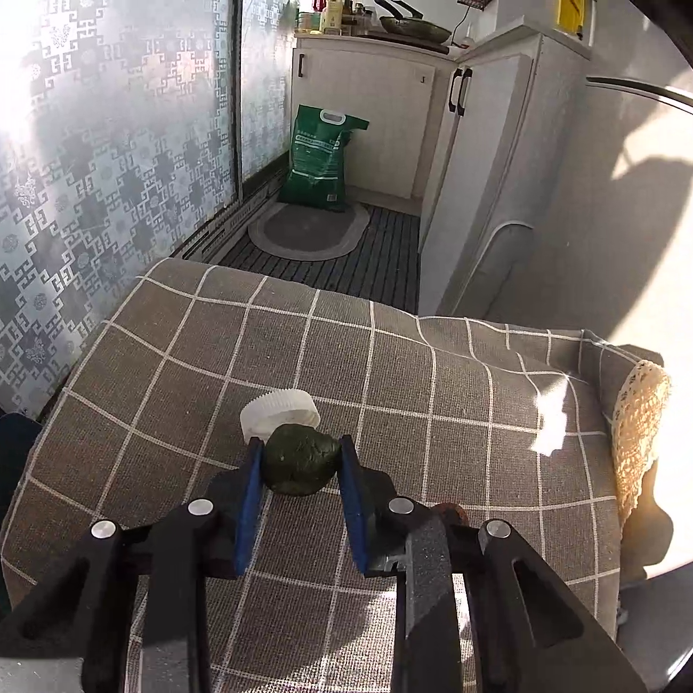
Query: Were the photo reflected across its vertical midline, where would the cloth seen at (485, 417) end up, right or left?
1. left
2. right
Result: 1. left
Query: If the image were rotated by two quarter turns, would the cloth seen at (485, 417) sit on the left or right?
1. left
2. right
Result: 1. left
